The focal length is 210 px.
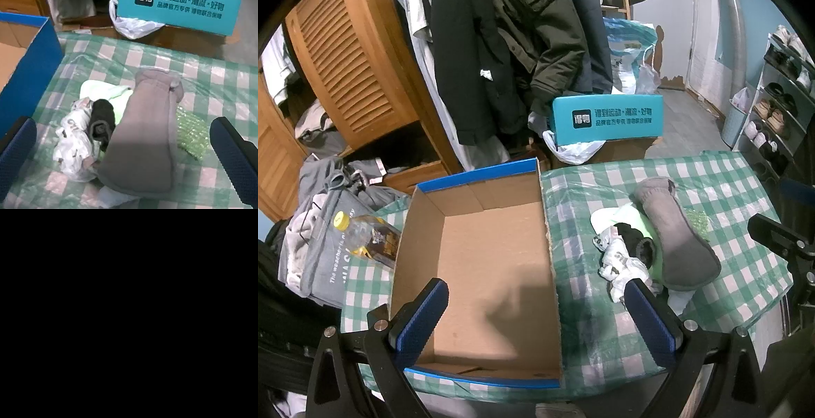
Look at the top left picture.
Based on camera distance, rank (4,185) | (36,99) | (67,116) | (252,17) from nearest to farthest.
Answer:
1. (4,185)
2. (67,116)
3. (36,99)
4. (252,17)

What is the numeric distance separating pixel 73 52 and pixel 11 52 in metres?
0.17

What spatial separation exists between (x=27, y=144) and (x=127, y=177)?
19.6 centimetres

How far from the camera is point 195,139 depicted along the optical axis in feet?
1.15

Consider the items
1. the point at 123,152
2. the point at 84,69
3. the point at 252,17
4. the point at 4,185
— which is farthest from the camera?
the point at 252,17

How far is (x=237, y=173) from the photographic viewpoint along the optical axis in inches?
3.14

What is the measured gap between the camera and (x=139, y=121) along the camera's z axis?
30.1 centimetres

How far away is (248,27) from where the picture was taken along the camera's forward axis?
101.9cm

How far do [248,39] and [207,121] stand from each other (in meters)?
0.87

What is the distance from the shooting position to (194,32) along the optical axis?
1.872ft

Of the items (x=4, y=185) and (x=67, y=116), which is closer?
(x=4, y=185)

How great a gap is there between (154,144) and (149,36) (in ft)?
1.34

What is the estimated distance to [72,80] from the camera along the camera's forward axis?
390mm

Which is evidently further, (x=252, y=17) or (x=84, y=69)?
(x=252, y=17)

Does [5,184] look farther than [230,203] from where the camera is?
No

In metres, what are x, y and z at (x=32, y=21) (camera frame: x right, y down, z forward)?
(-0.186, -0.152, 0.345)

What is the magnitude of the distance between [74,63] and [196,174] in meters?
0.31

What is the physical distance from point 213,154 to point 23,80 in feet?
1.14

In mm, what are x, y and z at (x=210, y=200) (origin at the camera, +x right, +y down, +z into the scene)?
(133, 166, 305)

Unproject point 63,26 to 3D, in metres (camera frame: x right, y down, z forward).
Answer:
(-0.298, -0.344, 0.861)

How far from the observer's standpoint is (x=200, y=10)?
503mm

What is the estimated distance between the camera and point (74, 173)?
294mm

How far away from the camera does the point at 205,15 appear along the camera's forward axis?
509 mm
